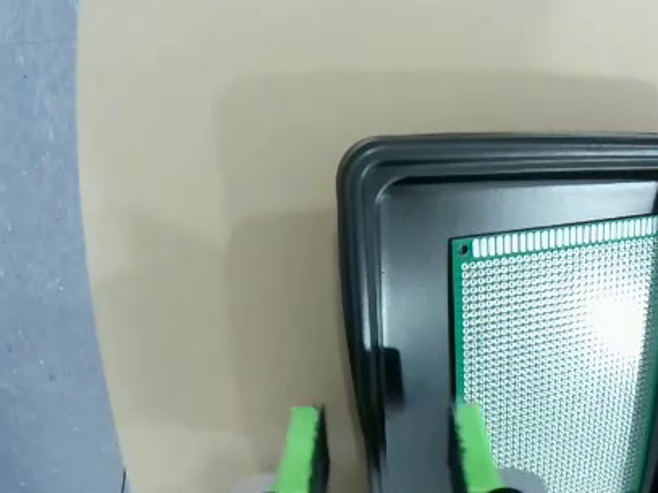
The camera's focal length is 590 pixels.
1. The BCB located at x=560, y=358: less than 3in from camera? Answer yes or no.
no
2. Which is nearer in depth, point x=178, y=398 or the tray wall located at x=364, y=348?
tray wall located at x=364, y=348
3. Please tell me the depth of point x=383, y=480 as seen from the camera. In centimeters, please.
13.6
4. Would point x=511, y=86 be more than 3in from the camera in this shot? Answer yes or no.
yes
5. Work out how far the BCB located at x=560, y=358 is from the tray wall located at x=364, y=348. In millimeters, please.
83
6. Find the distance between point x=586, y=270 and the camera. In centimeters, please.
17.3
